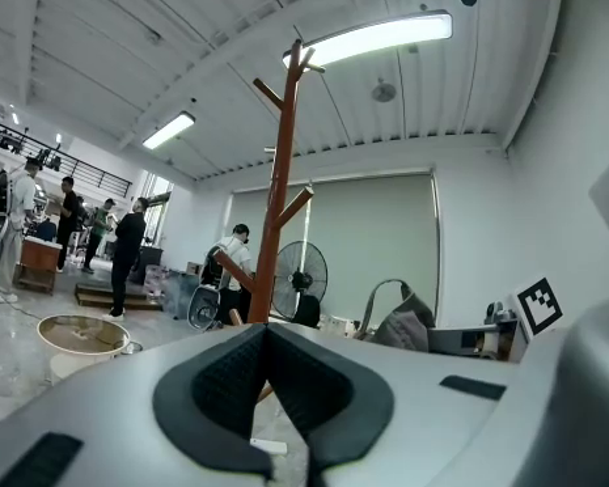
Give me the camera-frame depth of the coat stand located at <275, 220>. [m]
About 0.33 meters.
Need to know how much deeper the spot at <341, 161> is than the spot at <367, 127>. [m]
About 0.47 meters.
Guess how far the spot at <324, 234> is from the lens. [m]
About 2.86 meters.
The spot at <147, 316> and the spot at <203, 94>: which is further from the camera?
The spot at <147, 316>.
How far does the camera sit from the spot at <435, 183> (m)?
About 2.30 meters.
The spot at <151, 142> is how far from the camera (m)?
About 1.95 meters.
